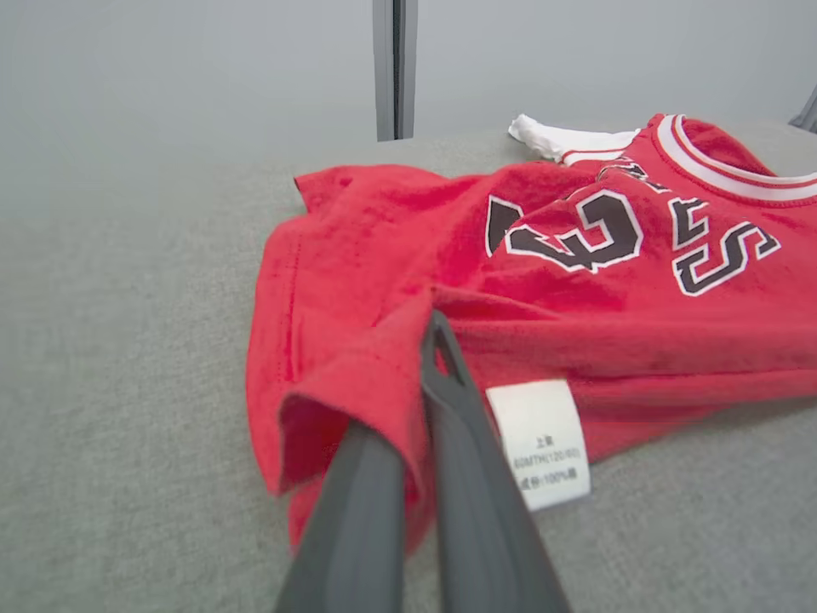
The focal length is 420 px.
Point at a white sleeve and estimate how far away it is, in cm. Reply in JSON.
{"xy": [561, 143], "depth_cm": 32.9}
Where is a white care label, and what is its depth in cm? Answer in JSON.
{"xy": [550, 466], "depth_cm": 12.1}
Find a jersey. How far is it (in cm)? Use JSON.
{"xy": [671, 277], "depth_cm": 22.1}
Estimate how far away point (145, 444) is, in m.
0.147
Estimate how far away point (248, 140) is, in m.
0.608
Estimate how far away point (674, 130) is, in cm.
32.9
